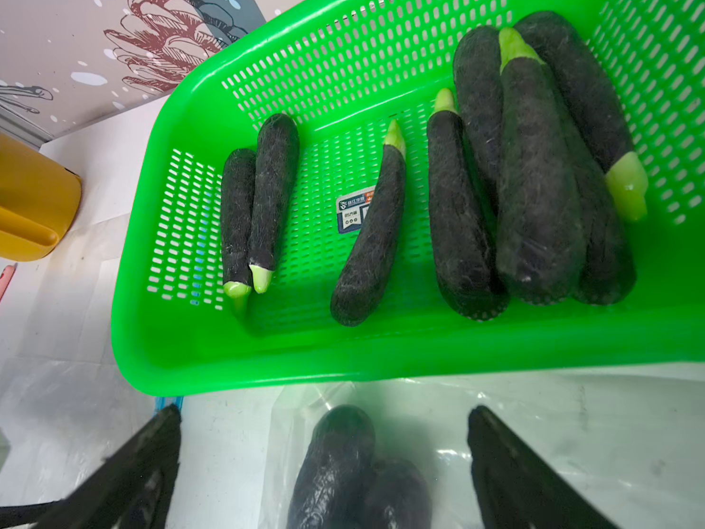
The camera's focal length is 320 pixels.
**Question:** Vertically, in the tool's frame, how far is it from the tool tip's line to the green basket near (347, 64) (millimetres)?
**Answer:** Should be 91mm up.

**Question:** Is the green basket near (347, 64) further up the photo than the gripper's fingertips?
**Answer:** Yes.

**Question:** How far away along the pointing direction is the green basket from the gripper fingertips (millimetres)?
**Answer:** Around 251mm forward.

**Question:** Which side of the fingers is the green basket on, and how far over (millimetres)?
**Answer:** Best guess: 18mm right.

